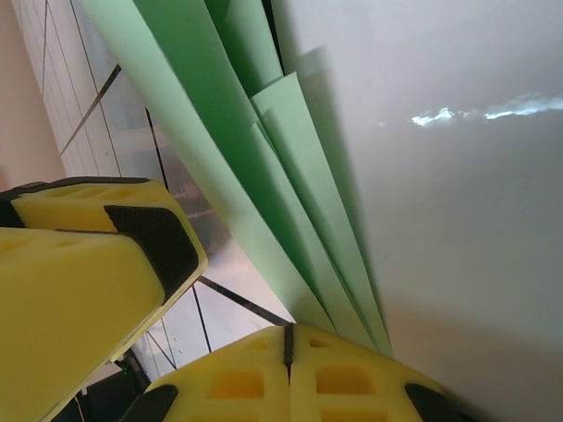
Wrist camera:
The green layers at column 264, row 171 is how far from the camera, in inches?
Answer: 3.2
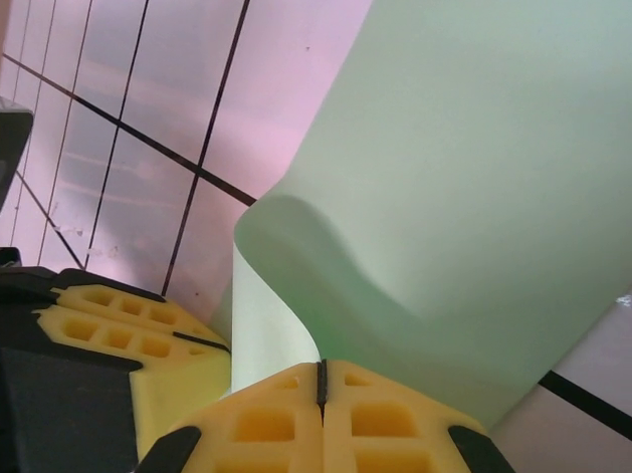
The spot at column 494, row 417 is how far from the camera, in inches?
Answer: 3.5
